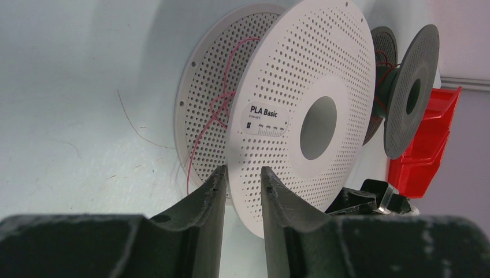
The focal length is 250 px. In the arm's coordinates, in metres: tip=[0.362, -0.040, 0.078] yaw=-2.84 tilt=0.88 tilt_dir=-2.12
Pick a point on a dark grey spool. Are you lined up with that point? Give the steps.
Dark grey spool: pixel (404, 98)
Going straight down, the gripper lands at: (238, 168)
Offset right in the picture ~ 0.299 m
Offset up in the picture ~ 0.005 m
Picture right, in the arm's axes = (cos(yaw), sin(yaw)) = (cos(-2.84), sin(-2.84)) = (-0.955, -0.297)
Picture up, in the arm's axes = (-sin(yaw), cos(yaw)) = (0.297, -0.955)
Move = offset right * picture right + offset up * picture up = 0.299 * (-0.955, -0.297) + 0.005 * (0.297, -0.955) = (-0.284, -0.094) m
New position = tip + move = (0.362, -0.040) + (-0.284, -0.094) = (0.078, -0.134) m
Distance to move = sqrt((-0.284)**2 + (-0.094)**2) = 0.299 m
Lined up (within 0.02 m)? 0.299 >= 0.02, so no
